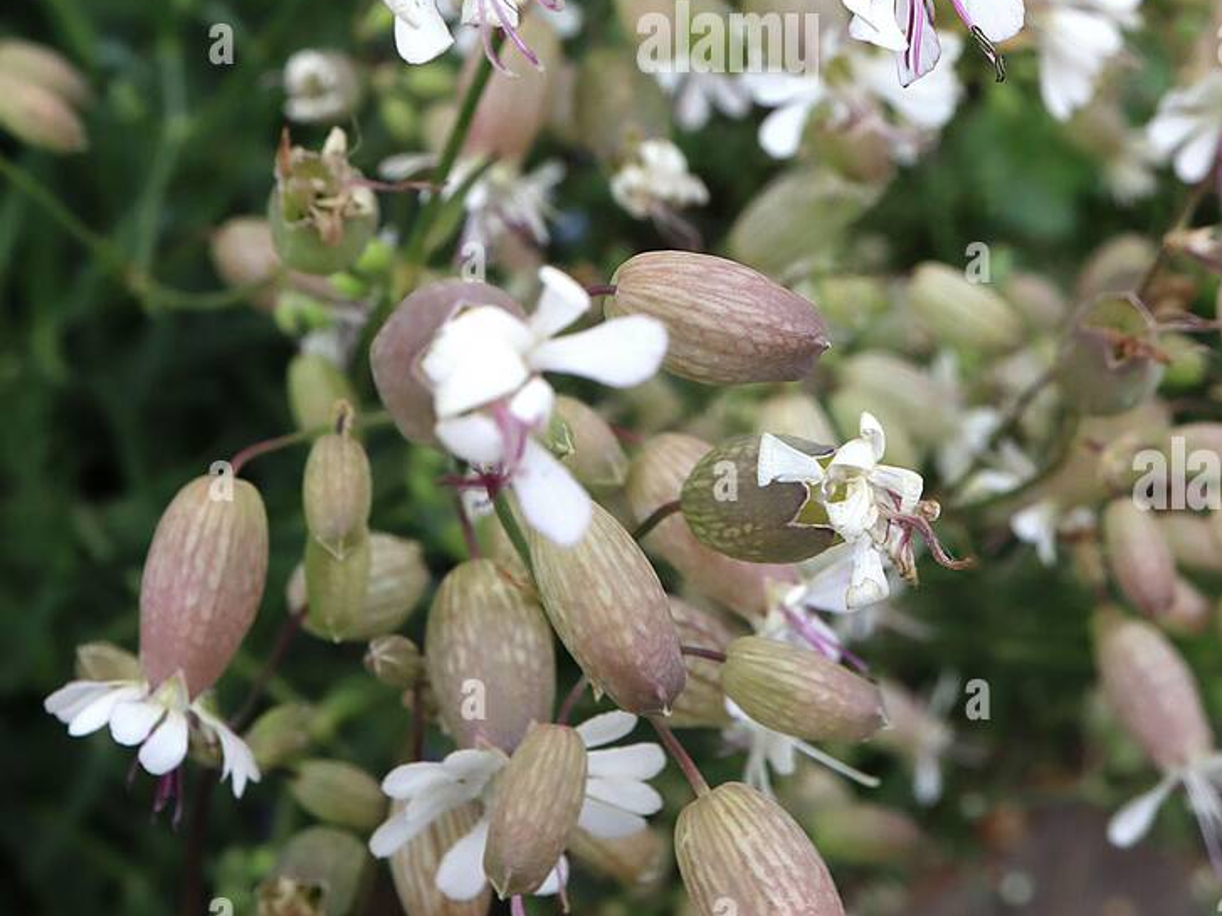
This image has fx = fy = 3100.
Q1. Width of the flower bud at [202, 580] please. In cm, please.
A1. 0.7 centimetres

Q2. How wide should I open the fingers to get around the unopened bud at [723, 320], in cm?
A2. 0.8 centimetres

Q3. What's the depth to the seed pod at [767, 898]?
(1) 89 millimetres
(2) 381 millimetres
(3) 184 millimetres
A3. 3

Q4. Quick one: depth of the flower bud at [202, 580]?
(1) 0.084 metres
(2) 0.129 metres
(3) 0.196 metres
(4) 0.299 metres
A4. 3

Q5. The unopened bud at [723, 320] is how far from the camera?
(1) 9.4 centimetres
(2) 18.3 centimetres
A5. 2

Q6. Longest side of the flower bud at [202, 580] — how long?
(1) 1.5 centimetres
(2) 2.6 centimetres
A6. 1

